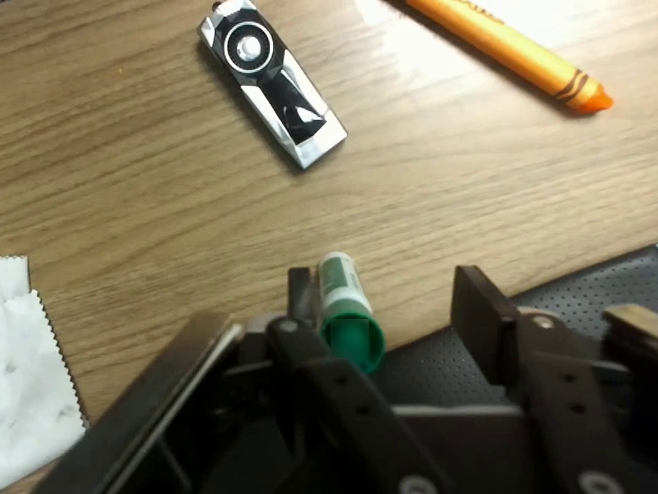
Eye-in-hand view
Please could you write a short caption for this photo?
Gripper above small items on a table
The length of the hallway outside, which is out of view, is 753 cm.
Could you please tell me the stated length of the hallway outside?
The hallway outside is stated to be 753 cm long.
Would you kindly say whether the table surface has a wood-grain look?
Yes, it does.
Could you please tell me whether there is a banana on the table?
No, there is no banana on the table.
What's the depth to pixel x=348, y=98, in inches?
Looks like 9.6 inches.
